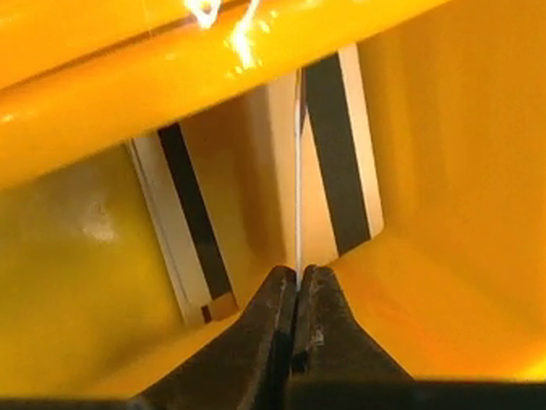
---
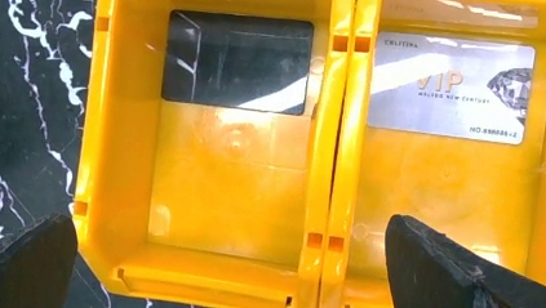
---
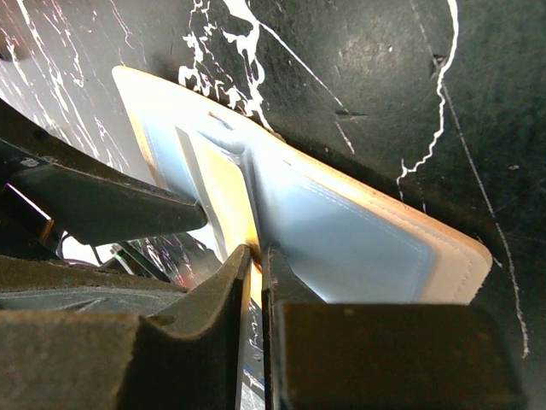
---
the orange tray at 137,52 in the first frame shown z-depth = 90 millimetres
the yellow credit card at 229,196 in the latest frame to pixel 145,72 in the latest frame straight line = 66 millimetres
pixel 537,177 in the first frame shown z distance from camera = 151 millimetres
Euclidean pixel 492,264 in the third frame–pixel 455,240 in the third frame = 10 millimetres
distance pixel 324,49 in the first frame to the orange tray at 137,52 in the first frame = 27 millimetres
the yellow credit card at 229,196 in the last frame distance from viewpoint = 148 millimetres
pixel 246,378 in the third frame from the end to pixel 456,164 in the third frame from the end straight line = 111 millimetres
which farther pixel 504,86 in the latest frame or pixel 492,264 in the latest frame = Pixel 492,264 in the latest frame
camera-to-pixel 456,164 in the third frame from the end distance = 178 millimetres
